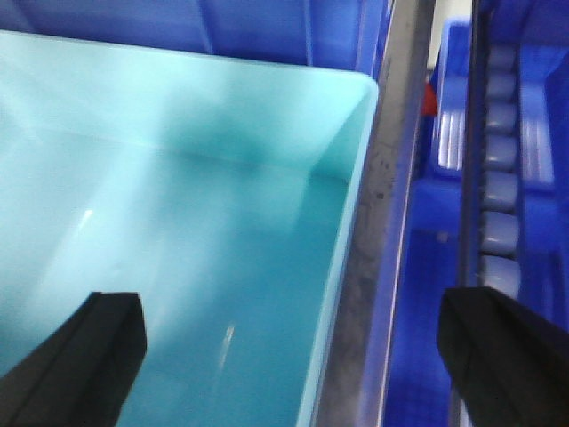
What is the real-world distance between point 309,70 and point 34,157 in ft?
0.804

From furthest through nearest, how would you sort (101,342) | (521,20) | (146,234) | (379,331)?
(521,20)
(146,234)
(379,331)
(101,342)

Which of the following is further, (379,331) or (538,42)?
(538,42)

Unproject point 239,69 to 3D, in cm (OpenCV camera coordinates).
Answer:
(-2.7, -8.0, 27.3)

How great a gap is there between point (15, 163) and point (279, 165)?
0.728 ft

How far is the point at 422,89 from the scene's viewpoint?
13.62 inches

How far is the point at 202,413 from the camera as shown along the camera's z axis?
0.261 meters

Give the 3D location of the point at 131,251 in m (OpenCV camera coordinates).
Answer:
(-0.108, 0.037, 0.312)

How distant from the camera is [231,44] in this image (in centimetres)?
27.3

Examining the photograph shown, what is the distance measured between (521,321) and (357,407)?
6.86 inches

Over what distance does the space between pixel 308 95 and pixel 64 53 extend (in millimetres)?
169

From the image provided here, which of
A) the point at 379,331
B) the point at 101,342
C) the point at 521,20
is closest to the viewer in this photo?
the point at 101,342

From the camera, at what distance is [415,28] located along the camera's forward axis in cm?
38.6

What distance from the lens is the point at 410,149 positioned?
1.035 ft

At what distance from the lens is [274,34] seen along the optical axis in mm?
262

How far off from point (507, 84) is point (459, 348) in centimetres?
35.8

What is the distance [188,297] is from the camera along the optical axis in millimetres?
291

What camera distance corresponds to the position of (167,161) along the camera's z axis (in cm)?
34.5

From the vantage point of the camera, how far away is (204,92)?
0.966ft

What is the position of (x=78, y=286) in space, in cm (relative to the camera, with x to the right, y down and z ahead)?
(-14.1, 6.0, 30.5)

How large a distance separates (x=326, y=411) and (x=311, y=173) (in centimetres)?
16.0

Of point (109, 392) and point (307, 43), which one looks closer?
point (109, 392)
